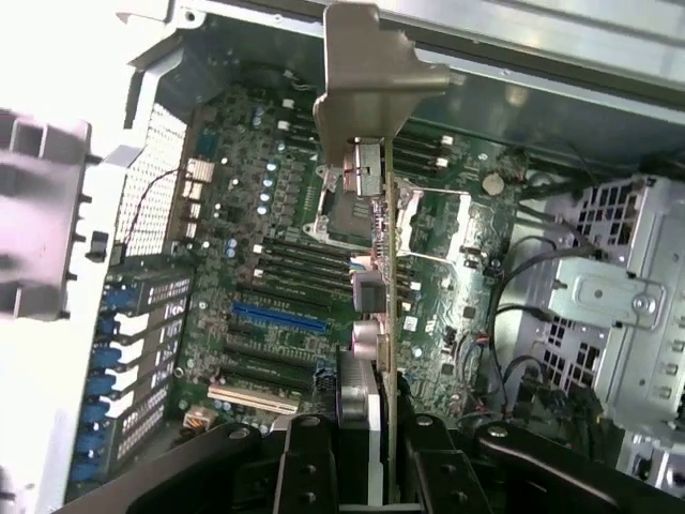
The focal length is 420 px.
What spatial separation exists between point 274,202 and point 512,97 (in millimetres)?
220

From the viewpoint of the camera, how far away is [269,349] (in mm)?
404

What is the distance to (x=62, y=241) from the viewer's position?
1.359ft

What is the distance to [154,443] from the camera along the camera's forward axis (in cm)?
36.2

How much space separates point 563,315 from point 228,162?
0.317 meters

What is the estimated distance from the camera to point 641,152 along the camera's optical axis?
0.331 metres

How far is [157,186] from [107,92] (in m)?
0.162

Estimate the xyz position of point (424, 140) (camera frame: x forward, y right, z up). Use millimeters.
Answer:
(390, 77, 112)

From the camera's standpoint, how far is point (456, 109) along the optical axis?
335mm

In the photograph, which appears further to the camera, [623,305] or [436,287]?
[436,287]

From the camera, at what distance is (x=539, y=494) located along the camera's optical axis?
0.291ft

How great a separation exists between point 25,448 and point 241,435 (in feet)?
1.551

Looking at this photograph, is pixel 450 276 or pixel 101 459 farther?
pixel 450 276

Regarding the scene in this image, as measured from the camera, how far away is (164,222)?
0.354m

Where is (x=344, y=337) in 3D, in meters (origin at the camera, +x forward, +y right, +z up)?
(0.403, 0.002, -0.072)

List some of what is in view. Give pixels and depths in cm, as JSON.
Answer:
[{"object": "silvery metal end bracket", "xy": [370, 64], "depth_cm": 9.0}]

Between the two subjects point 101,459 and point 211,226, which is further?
point 211,226

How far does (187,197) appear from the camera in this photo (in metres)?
0.370
